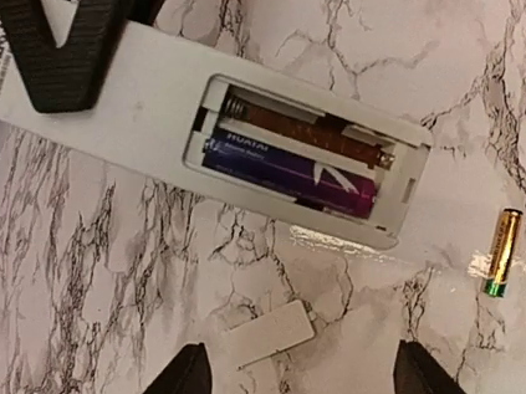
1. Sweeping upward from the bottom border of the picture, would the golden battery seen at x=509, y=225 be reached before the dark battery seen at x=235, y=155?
yes
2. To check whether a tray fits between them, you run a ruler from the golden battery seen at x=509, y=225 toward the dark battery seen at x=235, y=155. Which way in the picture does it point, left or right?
left
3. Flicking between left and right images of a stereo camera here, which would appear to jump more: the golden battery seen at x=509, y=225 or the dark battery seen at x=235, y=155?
the dark battery
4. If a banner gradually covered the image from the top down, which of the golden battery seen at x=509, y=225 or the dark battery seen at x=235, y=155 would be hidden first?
the dark battery
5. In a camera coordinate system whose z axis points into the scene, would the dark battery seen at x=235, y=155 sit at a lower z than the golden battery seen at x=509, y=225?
yes
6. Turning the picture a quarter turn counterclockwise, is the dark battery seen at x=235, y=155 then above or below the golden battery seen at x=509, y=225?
below
